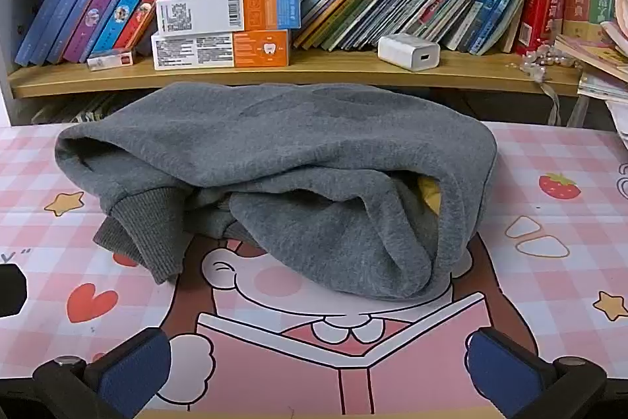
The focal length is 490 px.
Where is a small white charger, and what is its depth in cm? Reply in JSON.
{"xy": [408, 52], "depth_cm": 47.4}
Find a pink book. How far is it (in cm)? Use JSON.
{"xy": [341, 357], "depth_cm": 24.7}
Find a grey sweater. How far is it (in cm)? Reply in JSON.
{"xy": [282, 186], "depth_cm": 27.0}
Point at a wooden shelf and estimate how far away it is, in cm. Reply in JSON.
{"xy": [308, 70], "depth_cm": 49.0}
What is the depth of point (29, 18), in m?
0.54
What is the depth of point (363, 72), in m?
0.49
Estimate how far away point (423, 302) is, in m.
0.28
